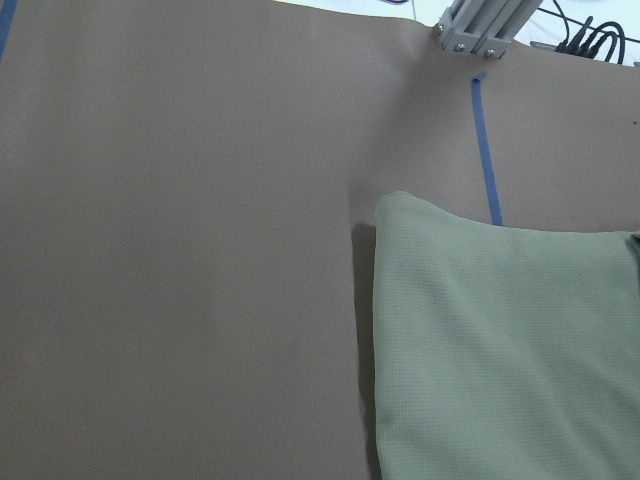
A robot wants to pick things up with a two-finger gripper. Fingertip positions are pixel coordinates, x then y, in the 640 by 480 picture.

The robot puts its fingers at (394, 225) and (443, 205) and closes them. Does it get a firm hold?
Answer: No

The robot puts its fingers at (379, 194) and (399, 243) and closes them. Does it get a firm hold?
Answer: Yes

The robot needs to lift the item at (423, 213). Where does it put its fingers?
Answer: [[396, 180], [428, 250]]

